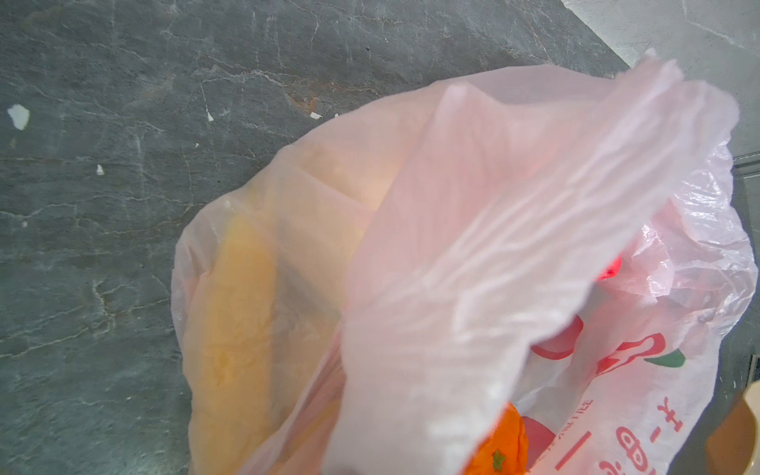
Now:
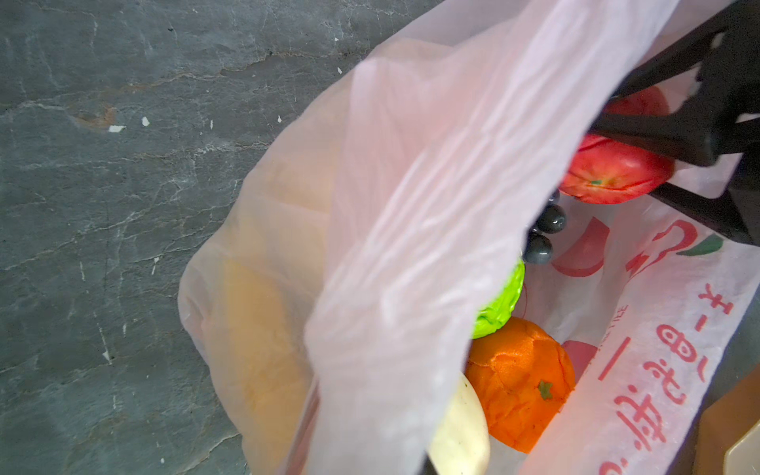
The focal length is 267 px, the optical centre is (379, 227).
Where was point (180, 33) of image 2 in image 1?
[373, 54]
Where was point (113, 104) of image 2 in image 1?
[316, 94]
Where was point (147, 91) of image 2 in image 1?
[342, 92]
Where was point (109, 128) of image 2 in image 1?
[311, 114]
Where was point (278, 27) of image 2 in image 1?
[440, 74]
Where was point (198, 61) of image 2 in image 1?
[381, 81]
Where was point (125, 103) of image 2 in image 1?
[325, 97]
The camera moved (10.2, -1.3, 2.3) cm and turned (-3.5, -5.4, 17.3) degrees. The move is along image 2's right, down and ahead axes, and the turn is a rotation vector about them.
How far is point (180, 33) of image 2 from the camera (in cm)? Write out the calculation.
Match in image 1: (373, 54)
Lens distortion: small, but non-square pixels can throw off triangulation
Estimated depth ≈ 16.8 cm
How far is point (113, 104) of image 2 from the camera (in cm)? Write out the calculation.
Match in image 1: (316, 94)
Lens distortion: small, but non-square pixels can throw off triangulation
Estimated depth ≈ 15.1 cm
